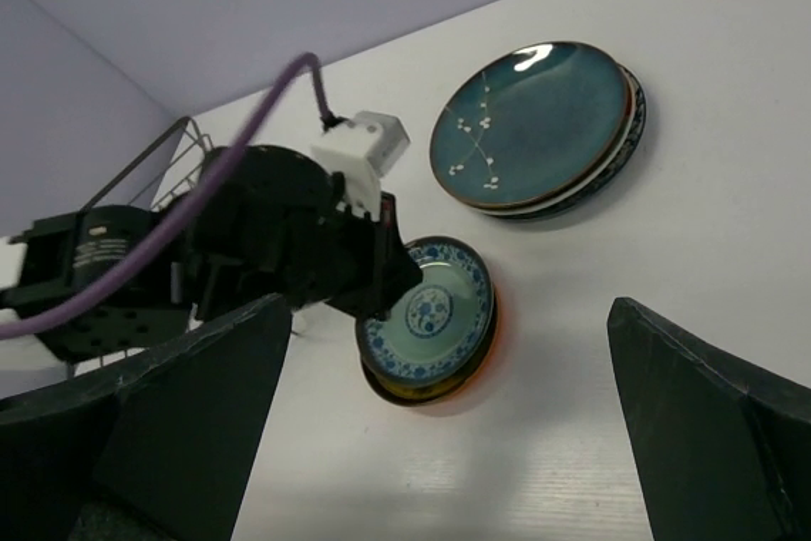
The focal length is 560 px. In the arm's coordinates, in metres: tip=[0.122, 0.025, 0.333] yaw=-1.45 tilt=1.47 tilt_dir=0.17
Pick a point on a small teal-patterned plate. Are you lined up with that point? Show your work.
Small teal-patterned plate: at (434, 328)
Spot straight below the gripper: (682, 494)
Error right in the picture ≈ -0.191 m
Error up in the picture ≈ 0.157 m
Picture right, in the arm's axes = (cos(yaw), sin(yaw)) = (cos(-1.45), sin(-1.45)) = (0.121, -0.993)
Picture up, in the arm's axes = (-sin(yaw), cos(yaw)) = (0.993, 0.121)
Move = error right × picture right + error up × picture up = -0.191 × (0.121, -0.993) + 0.157 × (0.993, 0.121) = (0.133, 0.209) m
Target = tip + move = (0.122, 0.025) + (0.133, 0.209) = (0.255, 0.234) m
Length of the move = √(0.133² + 0.209²) = 0.248 m
Lined up (within 0.02 m)? 0.248 ≥ 0.02, so no
